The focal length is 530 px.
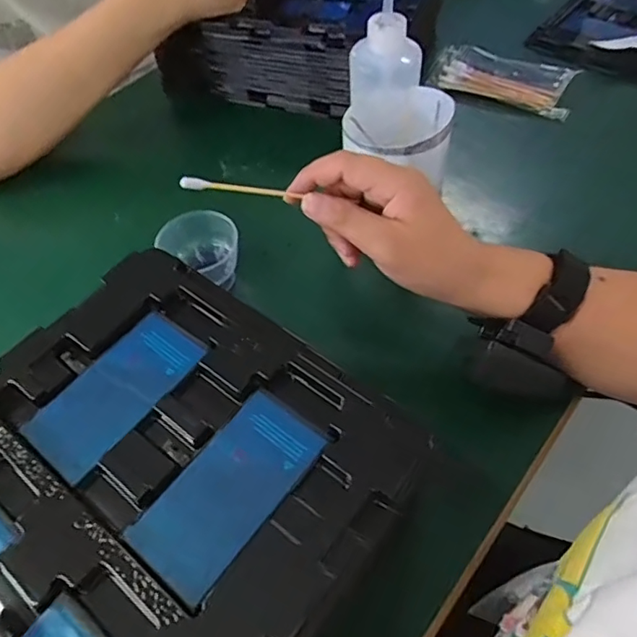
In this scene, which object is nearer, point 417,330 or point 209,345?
point 209,345

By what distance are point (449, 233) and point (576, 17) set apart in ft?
1.716

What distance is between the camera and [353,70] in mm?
455

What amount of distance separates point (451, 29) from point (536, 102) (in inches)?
11.07

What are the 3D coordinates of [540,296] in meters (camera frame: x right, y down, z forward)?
(0.141, -0.014, 0.340)

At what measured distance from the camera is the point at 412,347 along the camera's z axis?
1.301 ft

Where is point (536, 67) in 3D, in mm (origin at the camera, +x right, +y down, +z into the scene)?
(238, -274, 583)

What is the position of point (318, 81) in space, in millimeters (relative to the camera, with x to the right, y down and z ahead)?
(0, -241, 543)

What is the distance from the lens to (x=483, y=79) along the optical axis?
0.575 metres

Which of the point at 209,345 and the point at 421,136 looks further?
the point at 421,136

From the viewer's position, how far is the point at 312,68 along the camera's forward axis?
53.4 centimetres

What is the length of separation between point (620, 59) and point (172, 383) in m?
0.605

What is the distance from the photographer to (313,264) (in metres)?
0.462

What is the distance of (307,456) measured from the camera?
0.264m

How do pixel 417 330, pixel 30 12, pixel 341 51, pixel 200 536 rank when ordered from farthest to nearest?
pixel 30 12, pixel 341 51, pixel 417 330, pixel 200 536

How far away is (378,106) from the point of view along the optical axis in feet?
1.494

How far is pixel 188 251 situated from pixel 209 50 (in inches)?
9.70

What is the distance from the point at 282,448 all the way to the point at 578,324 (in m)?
0.208

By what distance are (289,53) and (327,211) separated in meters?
0.285

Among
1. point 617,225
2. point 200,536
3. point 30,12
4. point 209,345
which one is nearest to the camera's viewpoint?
point 200,536

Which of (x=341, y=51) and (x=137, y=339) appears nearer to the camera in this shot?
(x=137, y=339)

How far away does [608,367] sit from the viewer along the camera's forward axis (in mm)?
358

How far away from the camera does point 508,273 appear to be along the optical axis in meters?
0.343
